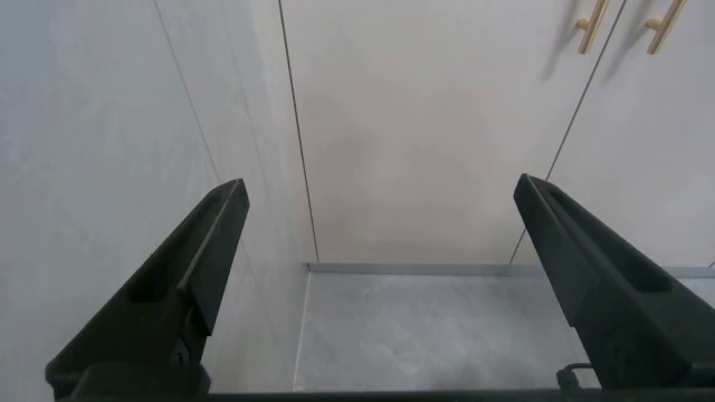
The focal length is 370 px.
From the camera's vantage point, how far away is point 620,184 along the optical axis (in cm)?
62.2

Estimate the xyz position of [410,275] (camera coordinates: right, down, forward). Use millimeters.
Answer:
(125, 163, 846)

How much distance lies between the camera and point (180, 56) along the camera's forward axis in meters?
0.26

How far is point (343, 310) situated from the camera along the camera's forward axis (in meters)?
0.79

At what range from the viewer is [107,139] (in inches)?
7.49

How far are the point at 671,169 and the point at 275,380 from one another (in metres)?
0.72

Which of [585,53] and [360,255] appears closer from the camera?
[585,53]

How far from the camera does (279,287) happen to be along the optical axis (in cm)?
57.8

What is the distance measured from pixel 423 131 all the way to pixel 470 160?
3.87 inches

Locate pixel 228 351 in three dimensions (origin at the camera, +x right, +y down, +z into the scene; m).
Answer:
(-0.129, 0.147, 0.363)

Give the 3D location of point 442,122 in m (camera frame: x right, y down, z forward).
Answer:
(0.128, -0.123, 0.543)

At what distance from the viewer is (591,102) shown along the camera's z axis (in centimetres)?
51.2

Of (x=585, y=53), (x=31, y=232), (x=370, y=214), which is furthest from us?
(x=370, y=214)

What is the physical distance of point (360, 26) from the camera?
0.44 meters

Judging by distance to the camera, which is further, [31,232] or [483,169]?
[483,169]

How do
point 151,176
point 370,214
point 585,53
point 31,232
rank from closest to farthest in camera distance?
point 31,232 → point 151,176 → point 585,53 → point 370,214

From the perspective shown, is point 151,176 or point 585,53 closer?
point 151,176

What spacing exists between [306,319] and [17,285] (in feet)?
2.17

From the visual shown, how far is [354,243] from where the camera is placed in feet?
2.44

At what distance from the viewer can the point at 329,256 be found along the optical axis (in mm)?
771

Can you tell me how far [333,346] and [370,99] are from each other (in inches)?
19.27

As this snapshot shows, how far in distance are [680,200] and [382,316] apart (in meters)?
0.60

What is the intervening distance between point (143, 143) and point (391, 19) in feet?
1.09
